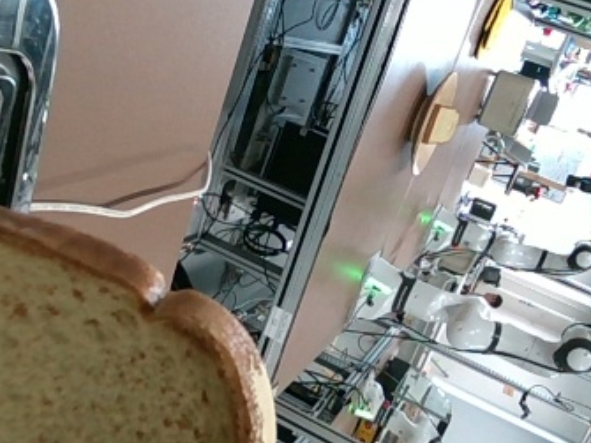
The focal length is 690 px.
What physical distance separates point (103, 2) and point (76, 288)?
0.448 metres

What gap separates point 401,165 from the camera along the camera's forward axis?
1933mm

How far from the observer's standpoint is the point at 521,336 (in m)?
1.935

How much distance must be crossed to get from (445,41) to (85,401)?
177.7 centimetres

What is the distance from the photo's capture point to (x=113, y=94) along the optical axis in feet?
2.025

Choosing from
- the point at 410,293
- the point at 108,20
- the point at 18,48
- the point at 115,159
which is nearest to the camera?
the point at 18,48

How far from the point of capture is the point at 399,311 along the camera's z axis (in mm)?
2149

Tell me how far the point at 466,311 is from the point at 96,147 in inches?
62.80

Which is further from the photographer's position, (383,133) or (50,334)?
(383,133)

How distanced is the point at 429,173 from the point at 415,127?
0.543 m

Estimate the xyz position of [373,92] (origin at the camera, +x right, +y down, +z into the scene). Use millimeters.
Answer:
(160, -264, 1428)

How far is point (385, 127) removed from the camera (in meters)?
1.613

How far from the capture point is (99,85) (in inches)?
23.43

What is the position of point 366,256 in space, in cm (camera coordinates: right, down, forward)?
(20.8, 10.6, 202.3)

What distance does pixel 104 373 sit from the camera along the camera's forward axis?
165 millimetres

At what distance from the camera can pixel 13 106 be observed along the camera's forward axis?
26.9cm

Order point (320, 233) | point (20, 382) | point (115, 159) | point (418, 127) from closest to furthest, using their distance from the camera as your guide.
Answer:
point (20, 382), point (115, 159), point (320, 233), point (418, 127)

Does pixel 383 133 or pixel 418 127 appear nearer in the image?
pixel 383 133

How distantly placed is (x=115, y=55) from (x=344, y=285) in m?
1.398

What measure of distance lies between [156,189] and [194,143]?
7.6 cm

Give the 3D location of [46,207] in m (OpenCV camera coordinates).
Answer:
(-0.213, -0.012, 0.583)

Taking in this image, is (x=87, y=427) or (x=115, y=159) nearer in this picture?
(x=87, y=427)

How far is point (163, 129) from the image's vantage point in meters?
0.715
